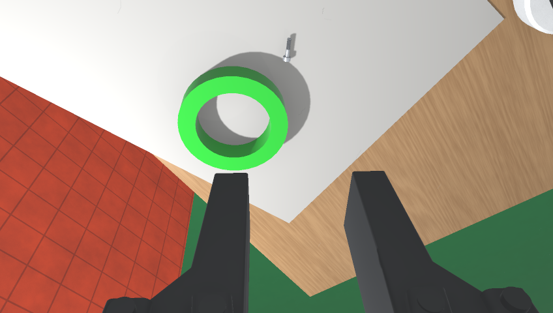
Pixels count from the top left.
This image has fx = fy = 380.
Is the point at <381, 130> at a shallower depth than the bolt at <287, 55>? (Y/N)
N
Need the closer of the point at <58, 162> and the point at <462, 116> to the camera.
The point at <462, 116>
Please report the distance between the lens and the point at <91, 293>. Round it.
0.65 m
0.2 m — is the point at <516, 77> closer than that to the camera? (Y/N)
N
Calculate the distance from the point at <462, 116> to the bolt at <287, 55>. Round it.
0.21 m
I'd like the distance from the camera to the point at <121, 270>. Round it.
0.73 m
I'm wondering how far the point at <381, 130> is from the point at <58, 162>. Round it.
0.61 m
